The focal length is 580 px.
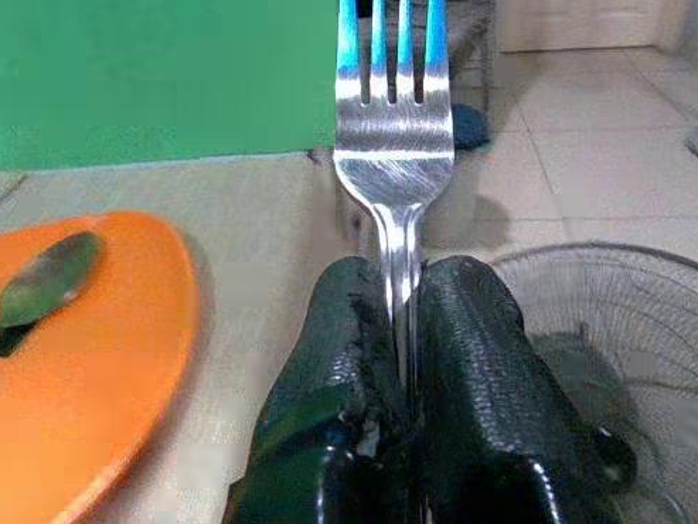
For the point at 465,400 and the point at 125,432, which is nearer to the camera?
the point at 465,400

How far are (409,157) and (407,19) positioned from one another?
0.034 meters

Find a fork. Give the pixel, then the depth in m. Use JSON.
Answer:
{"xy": [402, 82], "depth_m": 0.122}

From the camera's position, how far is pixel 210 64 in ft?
1.190

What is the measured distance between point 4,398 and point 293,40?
247 mm

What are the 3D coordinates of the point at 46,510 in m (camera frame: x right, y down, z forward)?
(-0.099, 0.082, 0.195)

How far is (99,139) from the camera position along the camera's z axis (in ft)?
1.312

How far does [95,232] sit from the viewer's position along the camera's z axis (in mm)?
330

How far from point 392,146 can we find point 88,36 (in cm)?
31.8

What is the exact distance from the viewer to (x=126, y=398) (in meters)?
0.230

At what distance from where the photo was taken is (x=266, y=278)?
304 mm

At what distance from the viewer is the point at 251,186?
0.383m

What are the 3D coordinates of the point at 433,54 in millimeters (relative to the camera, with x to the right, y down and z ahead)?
(19, -45, 123)

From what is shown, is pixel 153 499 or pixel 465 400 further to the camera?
pixel 153 499

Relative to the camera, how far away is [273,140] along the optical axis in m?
0.394

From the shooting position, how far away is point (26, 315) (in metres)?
0.275

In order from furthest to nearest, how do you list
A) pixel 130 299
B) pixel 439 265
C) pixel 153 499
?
pixel 130 299 → pixel 153 499 → pixel 439 265

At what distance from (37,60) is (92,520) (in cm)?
29.8
